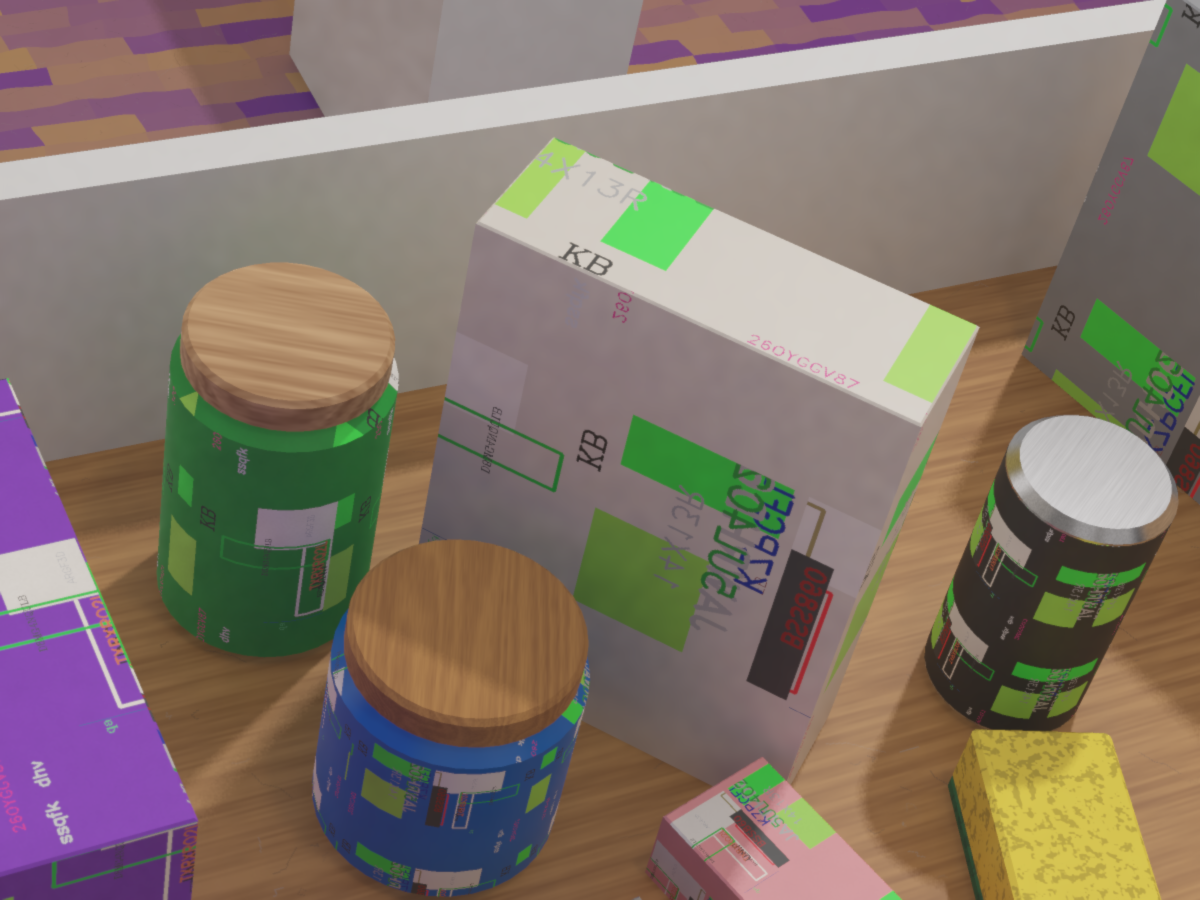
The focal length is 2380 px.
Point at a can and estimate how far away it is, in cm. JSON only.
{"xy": [1049, 572], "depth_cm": 87.6}
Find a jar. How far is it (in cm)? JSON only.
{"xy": [450, 717], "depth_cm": 77.6}
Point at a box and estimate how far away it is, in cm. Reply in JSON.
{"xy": [688, 449], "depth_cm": 80.0}
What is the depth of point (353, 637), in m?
0.792
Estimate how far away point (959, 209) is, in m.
1.097
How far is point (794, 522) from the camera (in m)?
0.799
